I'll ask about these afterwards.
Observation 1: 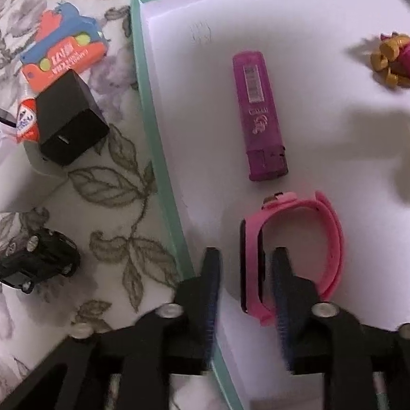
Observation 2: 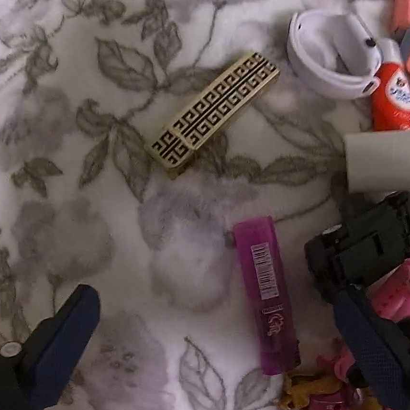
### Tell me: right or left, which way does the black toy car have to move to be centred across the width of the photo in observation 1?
right

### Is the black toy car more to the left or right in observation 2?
right

